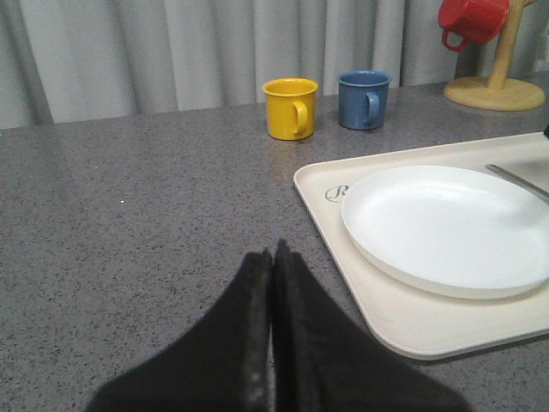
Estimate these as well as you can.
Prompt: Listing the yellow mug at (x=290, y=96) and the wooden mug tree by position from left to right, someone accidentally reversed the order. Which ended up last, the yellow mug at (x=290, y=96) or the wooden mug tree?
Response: the yellow mug

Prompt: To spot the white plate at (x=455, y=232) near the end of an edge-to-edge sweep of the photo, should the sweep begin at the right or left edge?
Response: left

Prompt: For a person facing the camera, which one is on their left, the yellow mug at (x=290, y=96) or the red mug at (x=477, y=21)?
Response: the red mug

